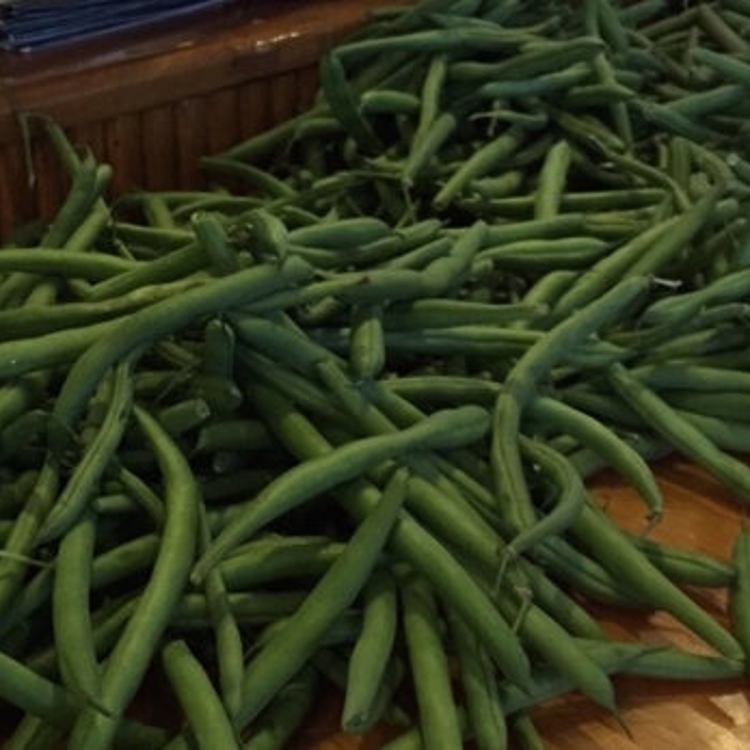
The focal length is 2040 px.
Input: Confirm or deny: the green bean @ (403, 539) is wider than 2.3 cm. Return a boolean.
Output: False
